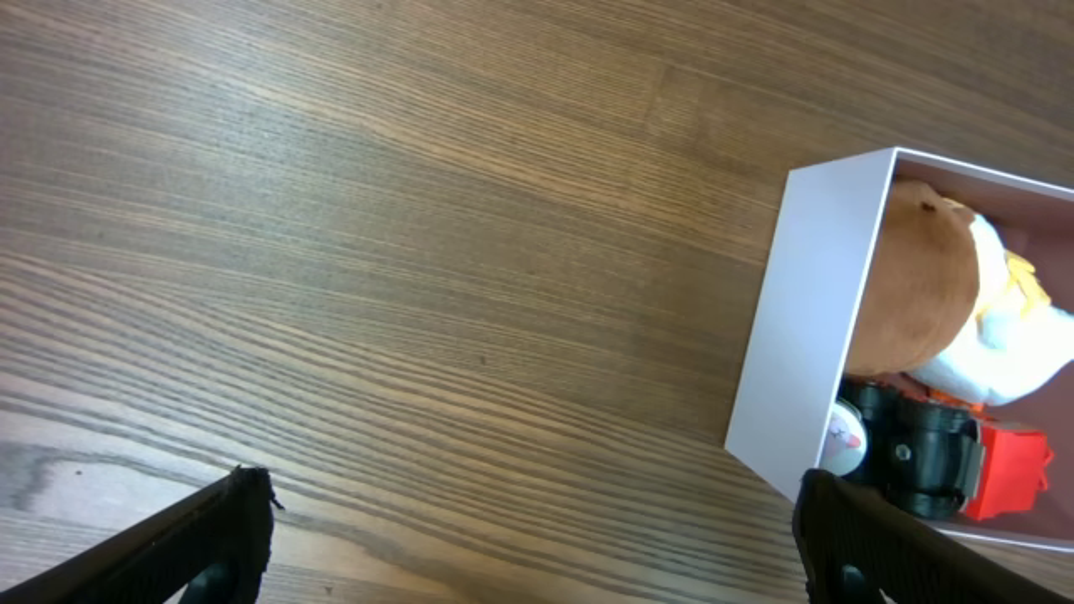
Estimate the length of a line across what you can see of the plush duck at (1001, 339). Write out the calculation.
Real size ≈ 8.4 cm
Opposite edges: (975, 402), (1032, 267)
Size in pixels = √((1032 - 975)² + (402 - 267)²) = 147 px
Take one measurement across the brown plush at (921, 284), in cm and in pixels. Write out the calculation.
Real size ≈ 9.3 cm
Opposite edges: (900, 369), (944, 200)
Size in pixels = √((944 - 900)² + (369 - 200)²) = 175 px
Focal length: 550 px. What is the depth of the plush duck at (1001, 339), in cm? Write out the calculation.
Depth = focal length · real size / size in pixels = 550 · 8.4 / 147 = 31.4 cm
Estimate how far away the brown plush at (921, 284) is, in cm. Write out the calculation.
Depth = focal length · real size / size in pixels = 550 · 9.3 / 175 = 29.2 cm
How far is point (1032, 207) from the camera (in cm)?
31.6
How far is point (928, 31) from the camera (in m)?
0.36
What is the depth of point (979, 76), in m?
0.36
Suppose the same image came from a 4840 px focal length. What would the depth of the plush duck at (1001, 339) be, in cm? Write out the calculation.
Depth = focal length · real size / size in pixels = 4840 · 8.4 / 147 = 276.6 cm
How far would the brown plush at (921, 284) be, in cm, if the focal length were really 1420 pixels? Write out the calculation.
Depth = focal length · real size / size in pixels = 1420 · 9.3 / 175 = 75.5 cm
